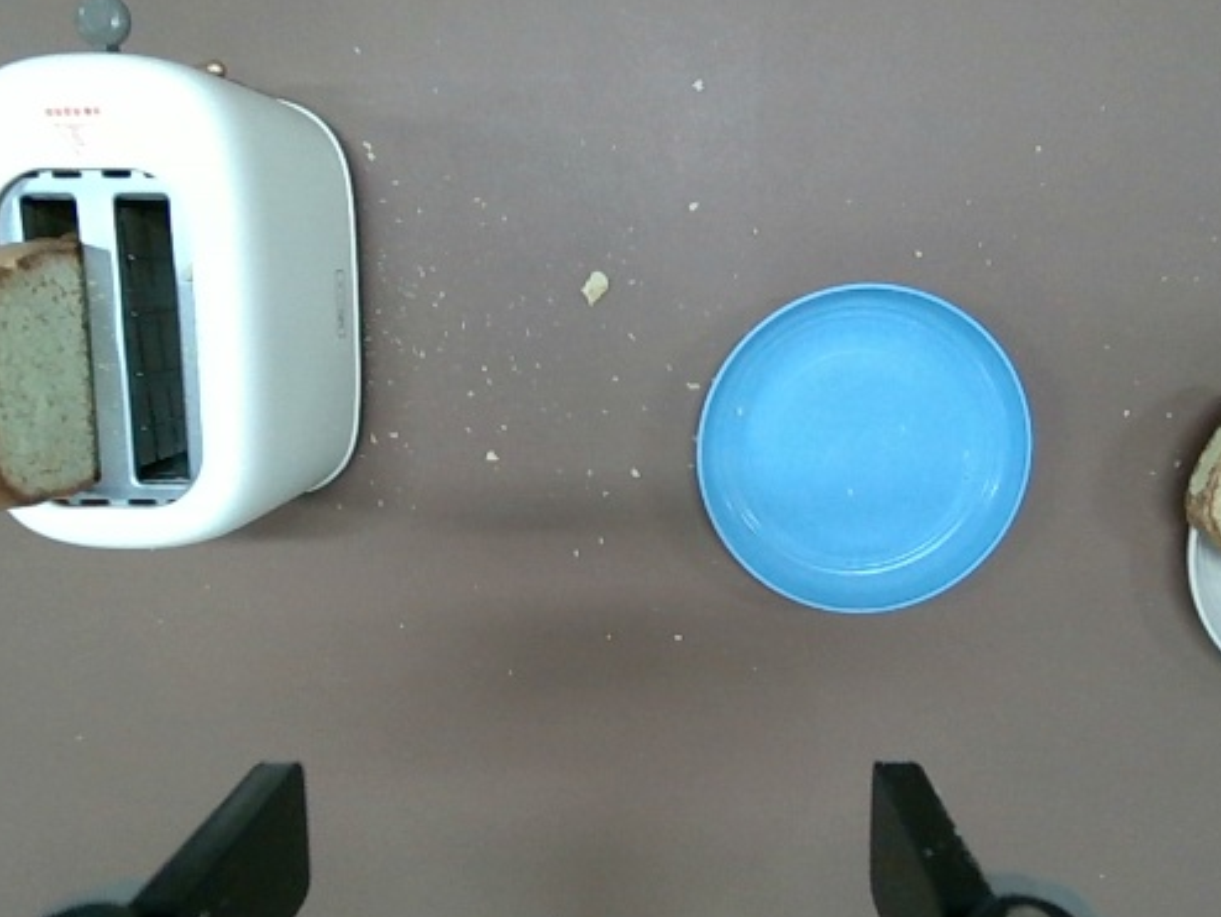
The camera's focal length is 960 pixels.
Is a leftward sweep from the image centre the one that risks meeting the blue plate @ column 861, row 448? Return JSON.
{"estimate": "no"}

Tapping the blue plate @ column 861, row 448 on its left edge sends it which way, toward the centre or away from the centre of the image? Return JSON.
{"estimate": "away from the centre"}

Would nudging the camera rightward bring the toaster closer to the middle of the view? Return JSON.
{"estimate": "no"}

